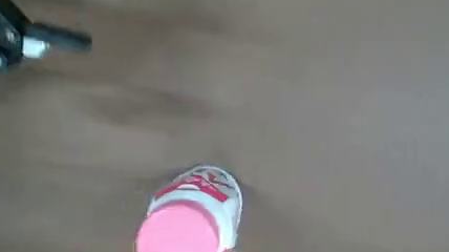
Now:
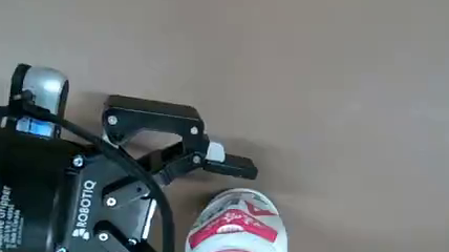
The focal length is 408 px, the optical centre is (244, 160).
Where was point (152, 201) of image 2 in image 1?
moved
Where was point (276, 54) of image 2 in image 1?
[252, 51]
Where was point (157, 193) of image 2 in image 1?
moved
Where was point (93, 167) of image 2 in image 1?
moved
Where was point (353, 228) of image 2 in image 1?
[312, 209]
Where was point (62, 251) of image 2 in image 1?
moved
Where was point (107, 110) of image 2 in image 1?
moved
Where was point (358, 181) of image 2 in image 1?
[319, 167]
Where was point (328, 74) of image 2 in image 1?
[298, 71]
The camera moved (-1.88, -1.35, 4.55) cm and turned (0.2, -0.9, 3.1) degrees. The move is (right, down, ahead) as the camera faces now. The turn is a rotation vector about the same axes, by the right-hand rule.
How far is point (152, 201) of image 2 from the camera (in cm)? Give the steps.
In image 1: it moved, so can't triangulate
Depth ≈ 22.2 cm
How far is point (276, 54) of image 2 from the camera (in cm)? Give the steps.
In image 1: (252, 51)
Lens distortion: small
Corrected for the turn = (252, 51) rotated by (-0.2, 0.9, -3.1) degrees = (253, 52)
Shift in x = 253 − 276 = -23 px
Pixels from centre = 253 − 244 = 9 px
Depth = (focal length × move right − pixels from centre × move ahead) ÷ shift = (408 × (-1.88) − 9 × 4.55) ÷ (-23) = (-767.04 − 40.95) ÷ (-23) = -807.99 ÷ (-23) = 35.1 cm
